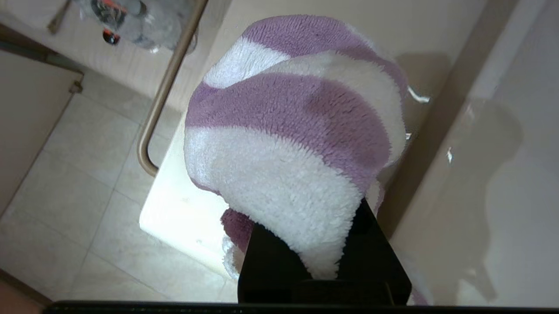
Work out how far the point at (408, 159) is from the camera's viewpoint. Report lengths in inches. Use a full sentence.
From the viewpoint of this photo, the point at (408, 159) is 10.1 inches away.
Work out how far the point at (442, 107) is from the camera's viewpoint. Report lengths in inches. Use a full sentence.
From the viewpoint of this photo, the point at (442, 107) is 9.6 inches away.
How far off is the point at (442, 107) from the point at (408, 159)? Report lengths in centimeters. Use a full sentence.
In the real scene, the point at (408, 159) and the point at (442, 107) are separated by 5.3 centimeters, point to point.
